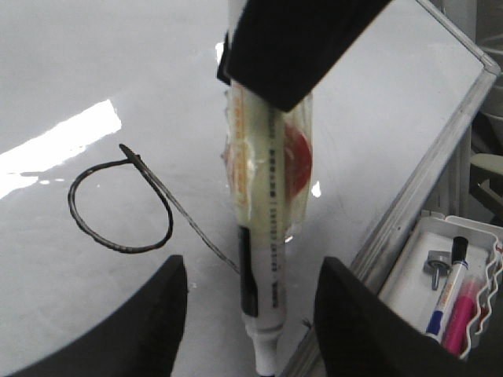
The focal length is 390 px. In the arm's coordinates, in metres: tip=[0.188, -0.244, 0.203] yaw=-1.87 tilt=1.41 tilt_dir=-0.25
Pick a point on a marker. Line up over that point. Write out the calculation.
Marker: pixel (438, 320)
Going straight down, the gripper lands at: (266, 333)
Error right in the image ≈ 0.129 m
Error up in the image ≈ 0.173 m
Image right, in the arm's axes = (cos(yaw), sin(yaw)) = (cos(-1.87), sin(-1.87)) = (-0.295, -0.956)
Image up, in the arm's axes = (-sin(yaw), cos(yaw)) = (0.956, -0.295)
Move = error right · image right + error up · image up = 0.129 · (-0.295, -0.956) + 0.173 · (0.956, -0.295) = (0.127, -0.174) m
Goal = tip + move = (0.188, -0.244) + (0.127, -0.174) = (0.315, -0.418) m
Length of the move = √(0.127² + (-0.174)²) = 0.215 m
Lined up to begin with (within 0.02 m)? 0.215 ≥ 0.02, so no
